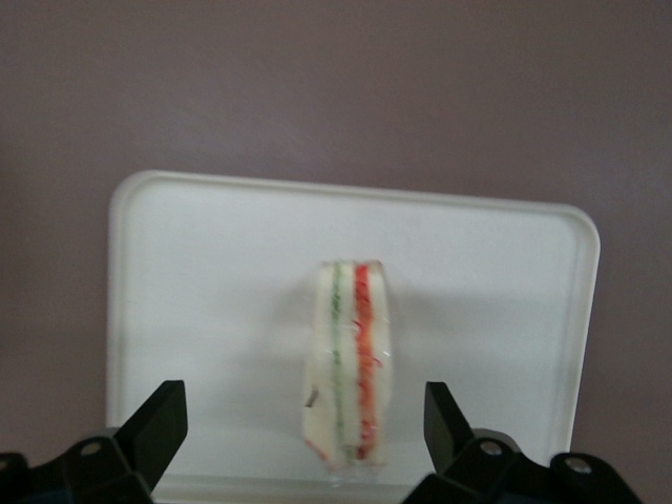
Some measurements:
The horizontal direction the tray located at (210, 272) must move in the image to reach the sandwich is right.
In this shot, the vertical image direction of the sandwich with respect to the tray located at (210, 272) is down.
